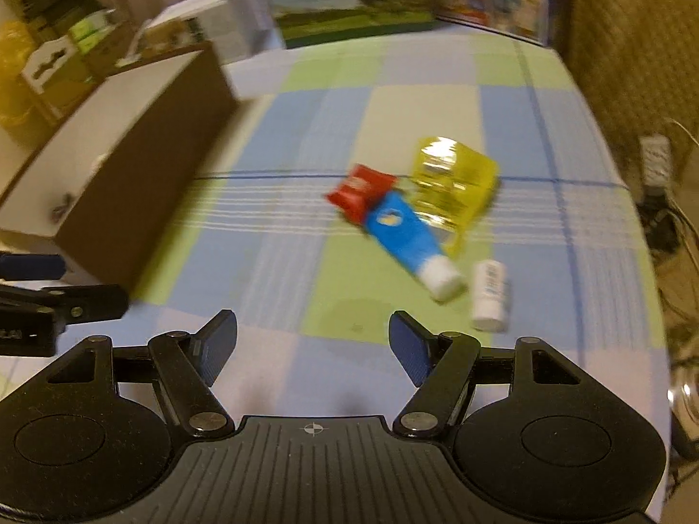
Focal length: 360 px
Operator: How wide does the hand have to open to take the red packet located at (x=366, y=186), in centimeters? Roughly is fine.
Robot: 4 cm wide.
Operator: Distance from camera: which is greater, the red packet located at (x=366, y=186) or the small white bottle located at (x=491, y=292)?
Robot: The red packet sits farther back.
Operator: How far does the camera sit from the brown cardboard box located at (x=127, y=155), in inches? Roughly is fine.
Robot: The depth is 13 in.
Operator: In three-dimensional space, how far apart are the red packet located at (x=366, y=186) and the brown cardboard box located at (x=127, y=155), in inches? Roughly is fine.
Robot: It's about 10 in.
